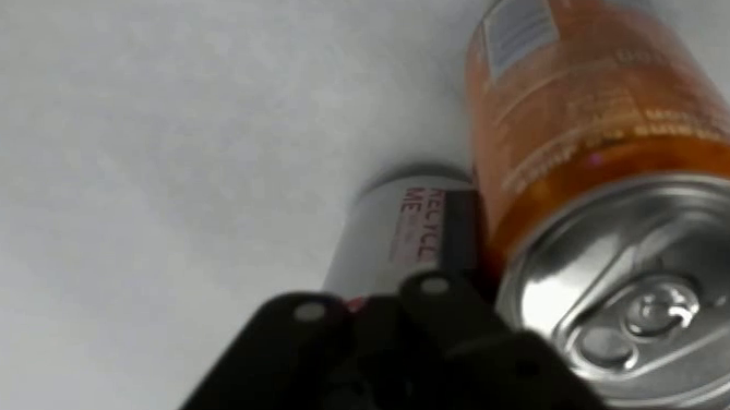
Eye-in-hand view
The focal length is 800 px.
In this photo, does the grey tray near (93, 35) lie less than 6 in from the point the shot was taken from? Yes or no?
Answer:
no
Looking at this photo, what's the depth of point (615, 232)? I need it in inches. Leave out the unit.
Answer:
5.1
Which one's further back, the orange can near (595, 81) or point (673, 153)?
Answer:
orange can near (595, 81)
